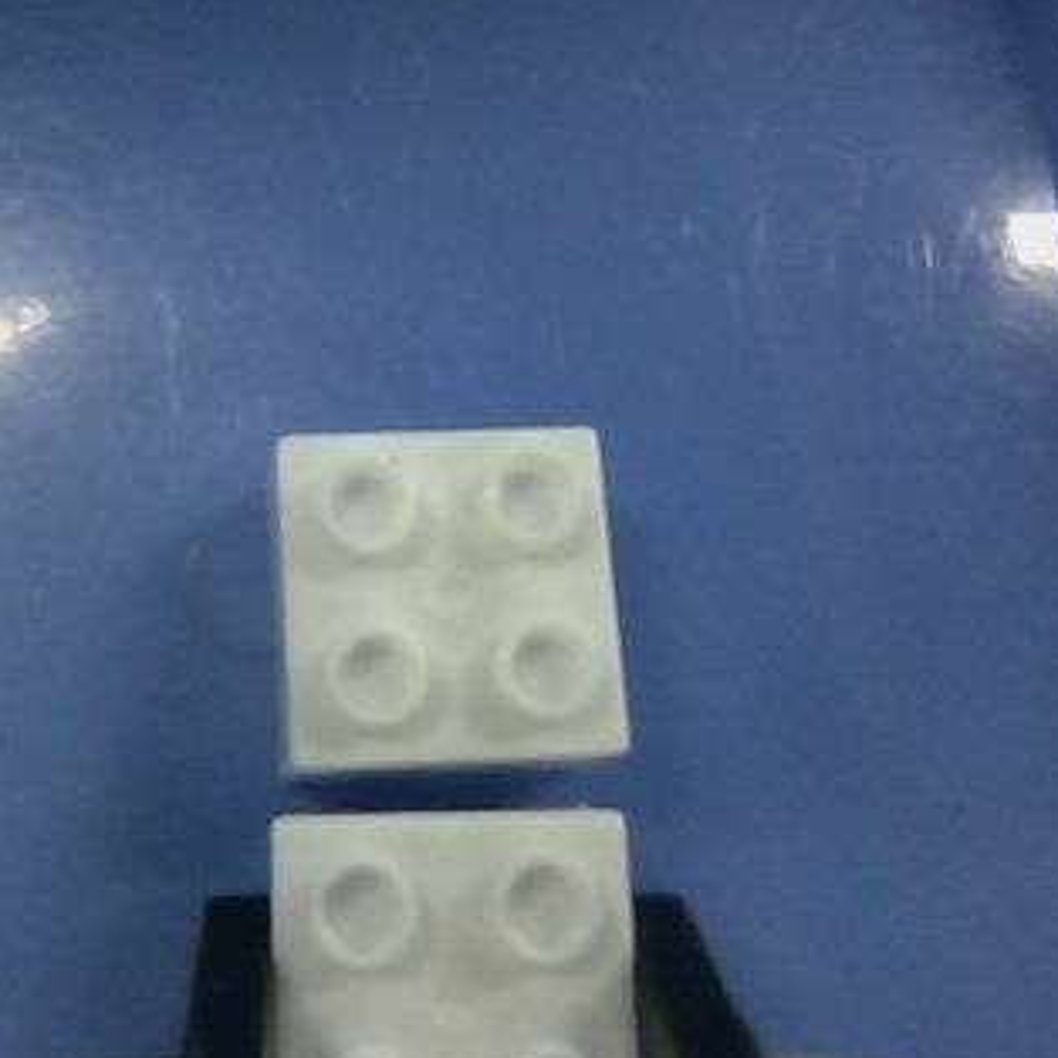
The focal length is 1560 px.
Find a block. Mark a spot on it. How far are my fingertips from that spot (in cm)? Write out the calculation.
Where the fingertips would meet: at (447, 1006), depth: about 16.0 cm
Block: at (451, 1012), depth: about 13.6 cm
Forward = object depth - fingertip depth = 13.6 - 16.0 = -2.4 cm
Right of the fingertips: about -0.1 cm
Down from the fingertips: about -0.8 cm
Distance = sqrt(forward^2 + right^2 + down^2) = sqrt((-2.4)^2 + (-0.1)^2 + (-0.8)^2) = 2.5 cm
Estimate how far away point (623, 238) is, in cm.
18.3
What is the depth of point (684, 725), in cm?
16.8
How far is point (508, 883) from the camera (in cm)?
13.7
